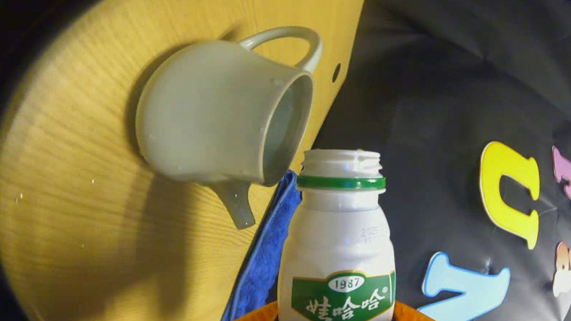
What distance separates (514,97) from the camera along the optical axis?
17.38 inches

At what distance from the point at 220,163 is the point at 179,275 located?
15.3 cm

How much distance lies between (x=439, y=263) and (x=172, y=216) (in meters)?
0.521

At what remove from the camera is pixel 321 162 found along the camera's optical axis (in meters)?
0.094

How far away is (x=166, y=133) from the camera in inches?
3.65

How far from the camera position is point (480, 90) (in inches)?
18.41

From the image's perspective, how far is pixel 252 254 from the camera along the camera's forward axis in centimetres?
32.1

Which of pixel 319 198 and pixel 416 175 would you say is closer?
pixel 319 198

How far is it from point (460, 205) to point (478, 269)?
196mm

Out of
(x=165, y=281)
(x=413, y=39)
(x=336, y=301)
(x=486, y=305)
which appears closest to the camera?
(x=336, y=301)

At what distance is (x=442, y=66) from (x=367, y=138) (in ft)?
1.111

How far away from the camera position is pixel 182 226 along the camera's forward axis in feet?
0.555

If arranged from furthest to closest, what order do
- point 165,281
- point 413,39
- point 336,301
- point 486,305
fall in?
point 413,39, point 486,305, point 165,281, point 336,301

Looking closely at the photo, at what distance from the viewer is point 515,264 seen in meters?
0.324

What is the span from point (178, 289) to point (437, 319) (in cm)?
53.7

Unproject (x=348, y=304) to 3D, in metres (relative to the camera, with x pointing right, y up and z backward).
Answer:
(0.023, -0.063, -0.071)

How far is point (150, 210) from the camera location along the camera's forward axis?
132 millimetres

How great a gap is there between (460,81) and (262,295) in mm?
773

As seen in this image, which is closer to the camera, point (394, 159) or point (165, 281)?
point (165, 281)

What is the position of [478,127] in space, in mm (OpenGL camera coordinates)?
(511, 138, -472)

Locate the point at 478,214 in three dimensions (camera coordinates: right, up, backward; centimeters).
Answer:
(47.5, -13.2, -41.4)

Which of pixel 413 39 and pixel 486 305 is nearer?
pixel 486 305

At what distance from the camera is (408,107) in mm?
505
